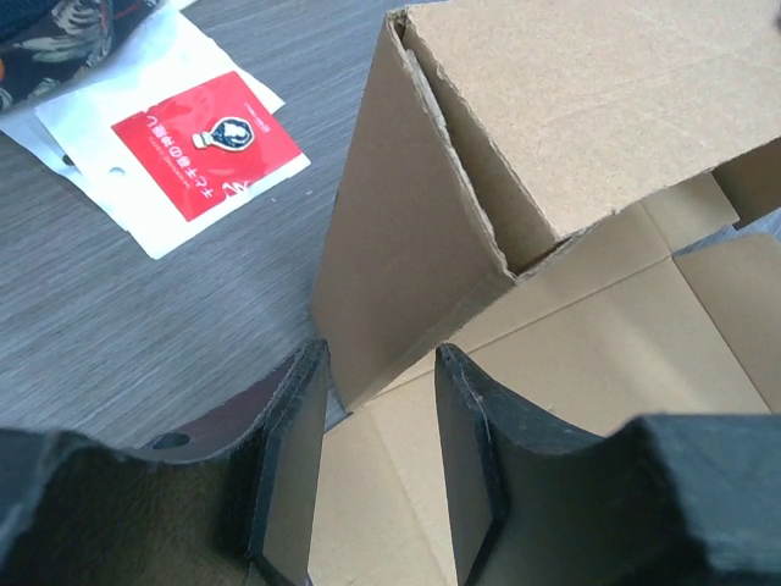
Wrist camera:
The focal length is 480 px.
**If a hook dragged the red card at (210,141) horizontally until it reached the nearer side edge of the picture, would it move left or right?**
left

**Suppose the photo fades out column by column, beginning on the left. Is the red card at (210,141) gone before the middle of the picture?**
yes

